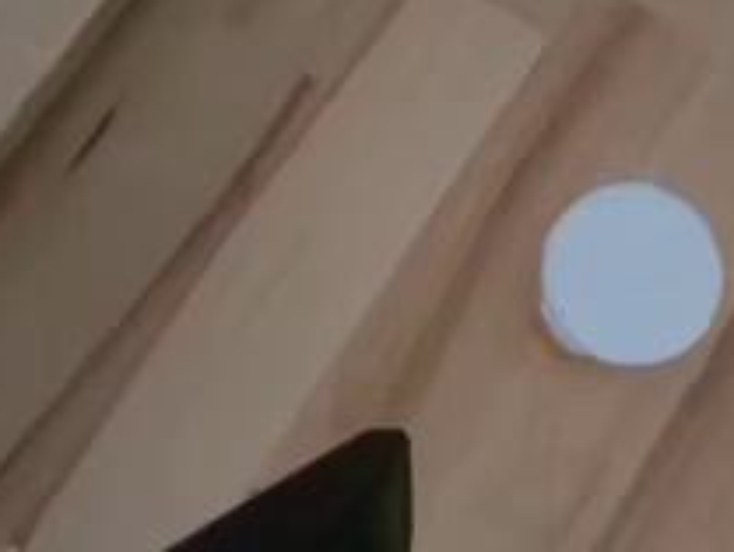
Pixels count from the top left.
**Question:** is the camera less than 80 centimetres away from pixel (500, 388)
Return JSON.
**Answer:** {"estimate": true}

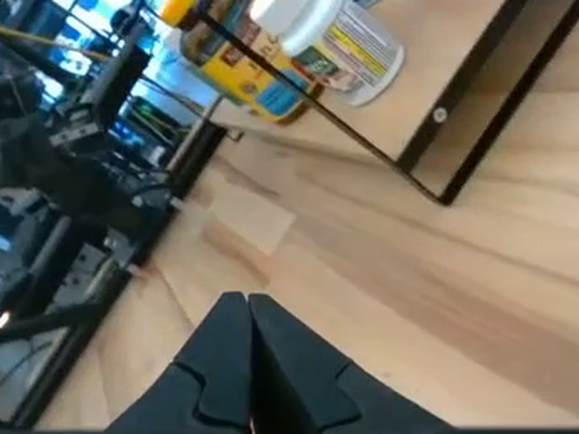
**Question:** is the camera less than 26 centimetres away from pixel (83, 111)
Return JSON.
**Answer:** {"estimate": false}

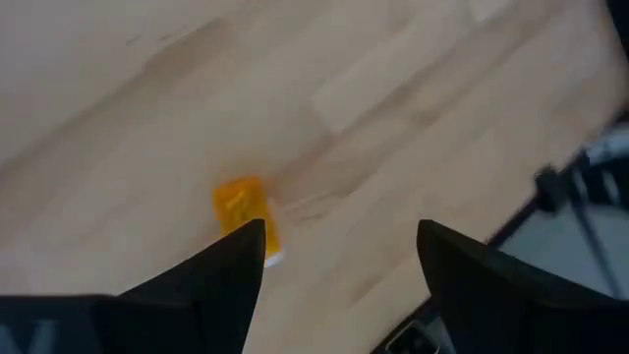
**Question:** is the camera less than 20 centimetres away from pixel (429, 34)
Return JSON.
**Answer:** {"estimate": false}

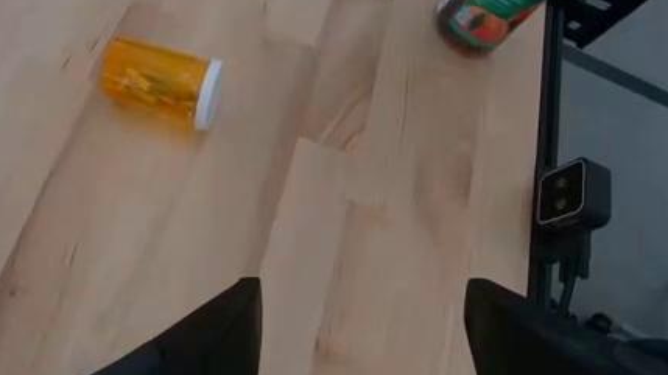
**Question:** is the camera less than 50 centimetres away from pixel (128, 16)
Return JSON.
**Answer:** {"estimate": true}

